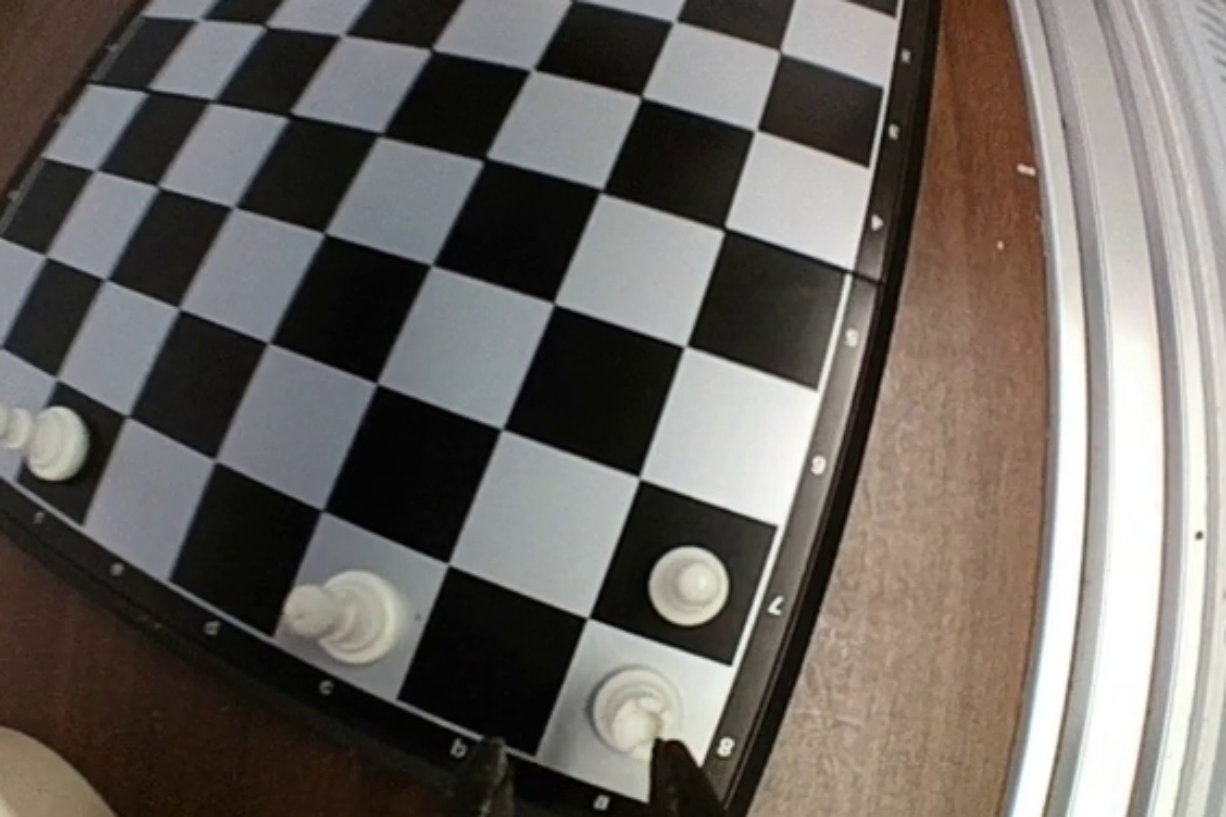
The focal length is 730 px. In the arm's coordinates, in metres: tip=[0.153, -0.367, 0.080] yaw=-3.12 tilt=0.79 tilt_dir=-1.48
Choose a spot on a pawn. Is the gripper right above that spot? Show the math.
Pawn: pixel (353, 611)
Where the gripper would land: (598, 736)
Gap right in the picture ~ -0.045 m
Gap up in the picture ~ 0.024 m
Picture right, in the arm's axes = (cos(yaw), sin(yaw)) = (cos(-3.12), sin(-3.12)) = (-1.000, -0.022)
Picture up, in the arm's axes = (-sin(yaw), cos(yaw)) = (0.022, -1.000)
Move = gap right * picture right + gap up * picture up = -0.045 * (-1.000, -0.022) + 0.024 * (0.022, -1.000) = (0.046, -0.023) m
New position = tip + move = (0.153, -0.367) + (0.046, -0.023) = (0.199, -0.390) m
Length of the move = sqrt(0.046**2 + (-0.023)**2) = 0.051 m
Lined up (within 0.02 m)? 0.051 >= 0.02, so no
